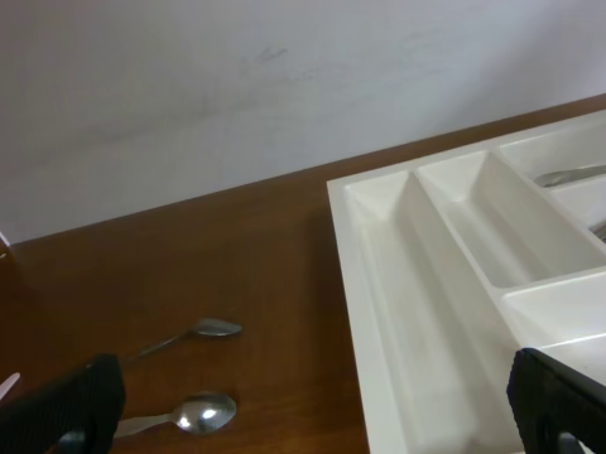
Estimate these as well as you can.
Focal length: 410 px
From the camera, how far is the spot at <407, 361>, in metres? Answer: 0.284 m
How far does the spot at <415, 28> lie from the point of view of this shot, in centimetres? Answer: 51.9 cm
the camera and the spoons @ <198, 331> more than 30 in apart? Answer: nope
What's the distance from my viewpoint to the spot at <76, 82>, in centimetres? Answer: 55.7 cm
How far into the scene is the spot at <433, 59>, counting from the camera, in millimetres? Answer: 538 mm
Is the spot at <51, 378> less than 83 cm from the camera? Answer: yep
